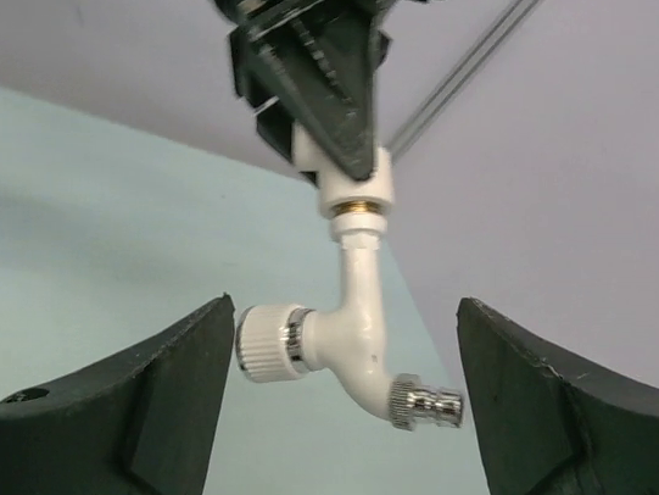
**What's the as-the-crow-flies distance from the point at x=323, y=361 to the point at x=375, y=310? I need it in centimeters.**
They're about 3.3 centimeters apart.

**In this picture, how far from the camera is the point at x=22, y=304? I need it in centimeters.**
Somewhere near 48.4 centimeters.

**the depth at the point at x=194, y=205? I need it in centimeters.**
72.5 centimeters, roughly.

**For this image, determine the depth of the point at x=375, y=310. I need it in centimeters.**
Roughly 21.2 centimeters.

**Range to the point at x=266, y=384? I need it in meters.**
The camera is 0.591 meters from the point at x=266, y=384.

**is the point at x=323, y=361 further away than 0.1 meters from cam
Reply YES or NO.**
YES

